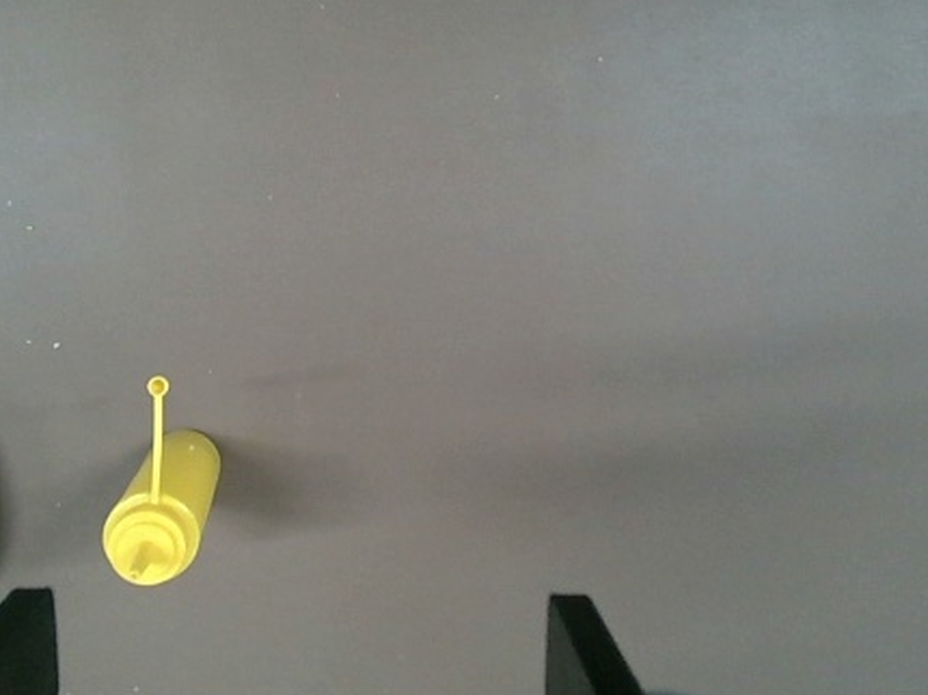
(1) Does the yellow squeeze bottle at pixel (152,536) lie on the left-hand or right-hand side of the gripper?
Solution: Left
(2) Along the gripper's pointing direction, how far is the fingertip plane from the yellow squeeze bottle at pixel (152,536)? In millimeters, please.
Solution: Roughly 234mm
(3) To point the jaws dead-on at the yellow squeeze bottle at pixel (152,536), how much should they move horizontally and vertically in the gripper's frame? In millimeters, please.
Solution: Left: 91mm and down: 78mm
